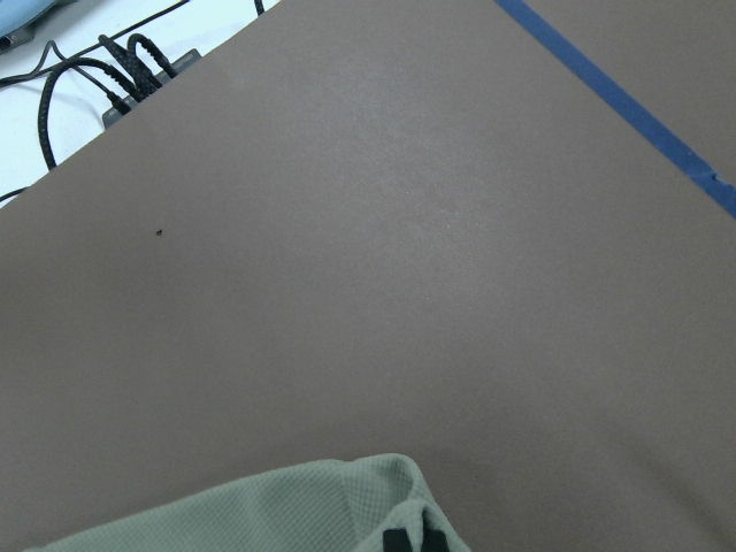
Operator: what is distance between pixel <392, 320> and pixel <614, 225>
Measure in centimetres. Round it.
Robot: Straight line: 10 cm.
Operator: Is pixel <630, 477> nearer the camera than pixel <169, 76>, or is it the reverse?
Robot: Pixel <630, 477>.
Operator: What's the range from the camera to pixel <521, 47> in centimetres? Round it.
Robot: Its depth is about 26 cm.
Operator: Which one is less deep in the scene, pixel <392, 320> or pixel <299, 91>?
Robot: Should be pixel <392, 320>.
